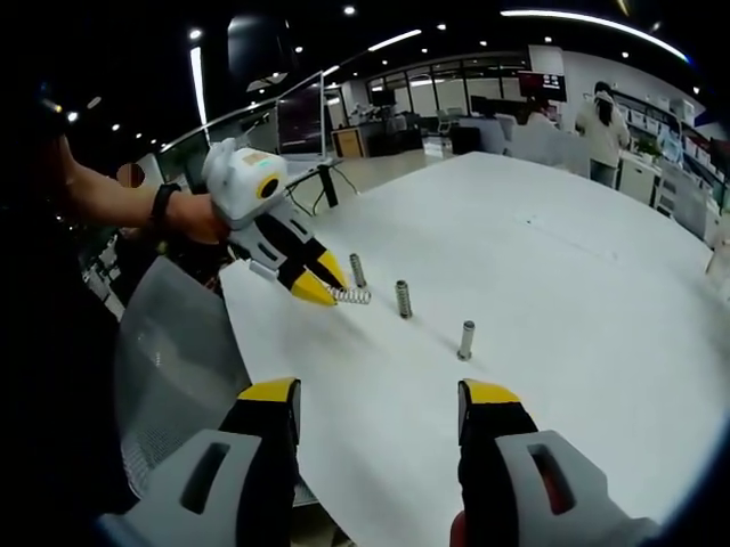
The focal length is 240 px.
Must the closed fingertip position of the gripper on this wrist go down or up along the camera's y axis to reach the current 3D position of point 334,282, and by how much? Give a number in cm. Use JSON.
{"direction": "up", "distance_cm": 5.8}

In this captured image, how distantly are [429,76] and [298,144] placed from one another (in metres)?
5.722

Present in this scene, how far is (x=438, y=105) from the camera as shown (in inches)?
174.87

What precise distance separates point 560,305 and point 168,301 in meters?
0.621

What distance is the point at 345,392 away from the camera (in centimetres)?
25.0

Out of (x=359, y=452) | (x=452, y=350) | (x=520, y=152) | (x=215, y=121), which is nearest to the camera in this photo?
(x=359, y=452)

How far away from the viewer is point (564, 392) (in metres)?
0.181

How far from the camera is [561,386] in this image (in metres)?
0.187

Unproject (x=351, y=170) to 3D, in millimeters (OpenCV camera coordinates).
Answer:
(-404, -1953, 4039)

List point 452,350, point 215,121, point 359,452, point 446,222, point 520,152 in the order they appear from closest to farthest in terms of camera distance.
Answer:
point 359,452 < point 452,350 < point 446,222 < point 520,152 < point 215,121

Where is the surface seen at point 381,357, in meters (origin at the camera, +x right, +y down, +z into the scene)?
(0.009, 0.094, 0.279)

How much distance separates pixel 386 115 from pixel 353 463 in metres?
5.643

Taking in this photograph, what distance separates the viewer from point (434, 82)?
4119 millimetres

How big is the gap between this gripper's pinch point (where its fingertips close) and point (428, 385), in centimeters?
13.7

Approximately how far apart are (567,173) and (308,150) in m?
0.977

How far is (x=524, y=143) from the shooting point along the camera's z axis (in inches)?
36.08

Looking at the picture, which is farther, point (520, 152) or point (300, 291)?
point (520, 152)

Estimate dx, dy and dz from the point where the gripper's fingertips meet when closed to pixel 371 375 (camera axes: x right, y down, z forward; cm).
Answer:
(-0.8, 5.0, 13.7)

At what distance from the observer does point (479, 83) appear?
371.5cm

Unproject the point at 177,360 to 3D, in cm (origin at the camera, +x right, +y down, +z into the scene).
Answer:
(-29.1, 12.2, 25.4)

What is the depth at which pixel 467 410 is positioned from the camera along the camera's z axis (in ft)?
0.260

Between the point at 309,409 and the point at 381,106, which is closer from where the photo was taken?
the point at 309,409

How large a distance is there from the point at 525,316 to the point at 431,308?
132mm

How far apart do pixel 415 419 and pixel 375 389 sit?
0.058 metres

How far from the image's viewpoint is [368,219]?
22.58 inches

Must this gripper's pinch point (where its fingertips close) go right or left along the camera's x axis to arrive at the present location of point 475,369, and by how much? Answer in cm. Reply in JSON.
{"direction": "right", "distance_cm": 10.8}

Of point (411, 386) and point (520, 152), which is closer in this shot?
point (411, 386)
